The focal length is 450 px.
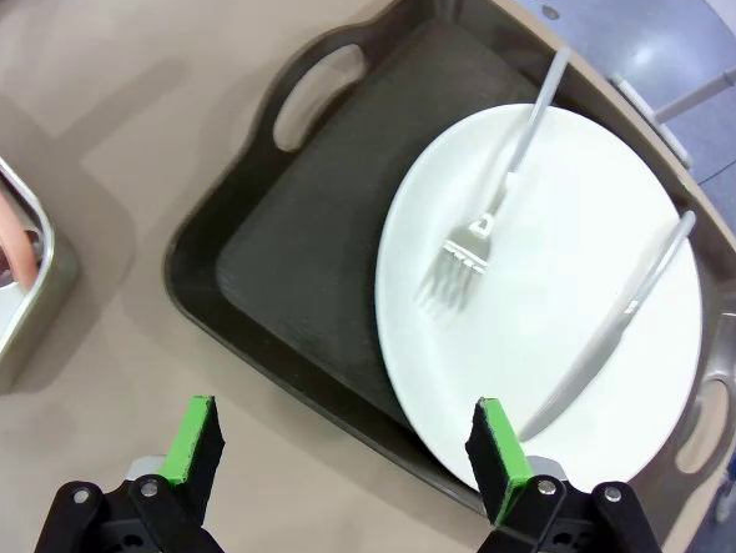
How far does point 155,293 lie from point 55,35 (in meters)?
0.21

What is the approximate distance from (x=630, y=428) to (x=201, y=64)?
0.37 metres

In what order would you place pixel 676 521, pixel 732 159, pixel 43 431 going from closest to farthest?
pixel 43 431, pixel 676 521, pixel 732 159

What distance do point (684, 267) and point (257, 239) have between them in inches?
12.10

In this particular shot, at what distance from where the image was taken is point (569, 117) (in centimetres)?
27.9

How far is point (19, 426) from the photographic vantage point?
19.8 centimetres

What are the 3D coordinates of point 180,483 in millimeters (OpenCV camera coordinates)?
(-42, 46, 88)

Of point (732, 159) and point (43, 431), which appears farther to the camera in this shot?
point (732, 159)

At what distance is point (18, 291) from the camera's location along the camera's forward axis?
8.19 inches

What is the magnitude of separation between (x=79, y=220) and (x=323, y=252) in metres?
0.15

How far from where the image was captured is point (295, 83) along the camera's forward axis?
24.9cm

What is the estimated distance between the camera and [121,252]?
0.742ft

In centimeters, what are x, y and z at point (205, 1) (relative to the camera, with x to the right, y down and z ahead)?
(-11.0, -18.8, 25.5)

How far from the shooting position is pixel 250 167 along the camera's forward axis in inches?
9.05

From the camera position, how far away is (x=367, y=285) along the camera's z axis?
0.25 metres

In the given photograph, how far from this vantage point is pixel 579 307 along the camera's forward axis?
10.82 inches

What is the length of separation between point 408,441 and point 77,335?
0.19 m

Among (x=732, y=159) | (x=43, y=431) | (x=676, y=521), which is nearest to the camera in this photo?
(x=43, y=431)

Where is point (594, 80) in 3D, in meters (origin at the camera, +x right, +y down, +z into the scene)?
(0.184, -0.159, 0.312)

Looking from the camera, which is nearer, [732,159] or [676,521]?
[676,521]

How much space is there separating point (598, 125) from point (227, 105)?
249 millimetres

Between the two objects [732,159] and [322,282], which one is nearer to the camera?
[322,282]

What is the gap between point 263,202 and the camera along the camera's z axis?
0.25 metres
